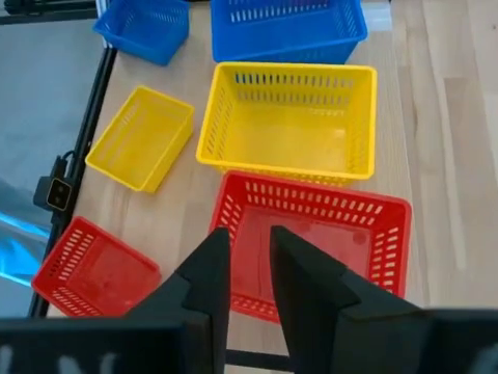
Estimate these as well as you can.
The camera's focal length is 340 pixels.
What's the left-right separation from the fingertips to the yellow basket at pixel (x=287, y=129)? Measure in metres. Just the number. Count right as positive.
0.064

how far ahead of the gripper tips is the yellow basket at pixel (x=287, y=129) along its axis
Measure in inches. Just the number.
10.6

